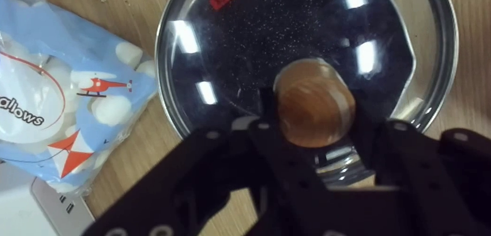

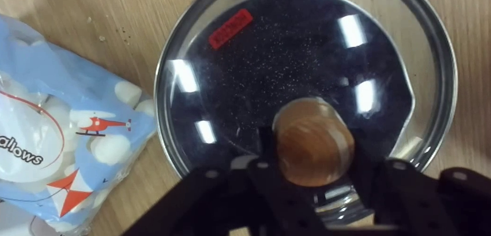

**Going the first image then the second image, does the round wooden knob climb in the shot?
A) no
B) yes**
A)

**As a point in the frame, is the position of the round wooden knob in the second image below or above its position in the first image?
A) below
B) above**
A)

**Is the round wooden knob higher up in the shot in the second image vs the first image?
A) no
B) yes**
A)

